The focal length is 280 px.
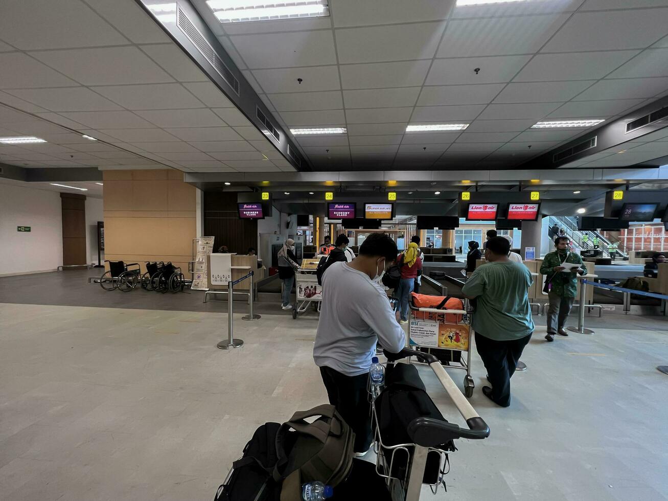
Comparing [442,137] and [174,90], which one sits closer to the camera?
[174,90]

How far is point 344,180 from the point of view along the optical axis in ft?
27.4

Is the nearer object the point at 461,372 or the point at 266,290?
the point at 461,372

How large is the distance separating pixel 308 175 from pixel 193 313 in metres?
4.89

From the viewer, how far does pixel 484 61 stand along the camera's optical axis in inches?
137

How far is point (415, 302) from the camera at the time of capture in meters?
3.16

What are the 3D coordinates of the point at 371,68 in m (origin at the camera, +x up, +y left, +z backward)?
(2.38, -0.49, -3.63)

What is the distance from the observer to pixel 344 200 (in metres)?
9.80

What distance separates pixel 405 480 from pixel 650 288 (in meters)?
9.21

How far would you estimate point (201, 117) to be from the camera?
4496mm

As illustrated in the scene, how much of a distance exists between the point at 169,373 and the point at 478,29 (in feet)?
17.4

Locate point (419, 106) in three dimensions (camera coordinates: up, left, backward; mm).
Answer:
(2455, -1465, -4738)

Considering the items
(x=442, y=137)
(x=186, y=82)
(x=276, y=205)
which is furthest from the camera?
(x=276, y=205)

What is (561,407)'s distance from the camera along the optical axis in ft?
9.30

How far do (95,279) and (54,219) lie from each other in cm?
615

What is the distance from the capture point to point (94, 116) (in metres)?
4.55

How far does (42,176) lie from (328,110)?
1110 cm

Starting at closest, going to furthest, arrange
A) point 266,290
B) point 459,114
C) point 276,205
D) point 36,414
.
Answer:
point 36,414 → point 459,114 → point 266,290 → point 276,205

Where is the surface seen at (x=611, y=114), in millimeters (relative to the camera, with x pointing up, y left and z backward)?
(2456, -4995, -5008)

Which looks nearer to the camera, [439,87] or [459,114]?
[439,87]

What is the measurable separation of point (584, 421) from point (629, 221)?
355 inches

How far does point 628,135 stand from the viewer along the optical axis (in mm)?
5105

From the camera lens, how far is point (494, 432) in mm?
2441
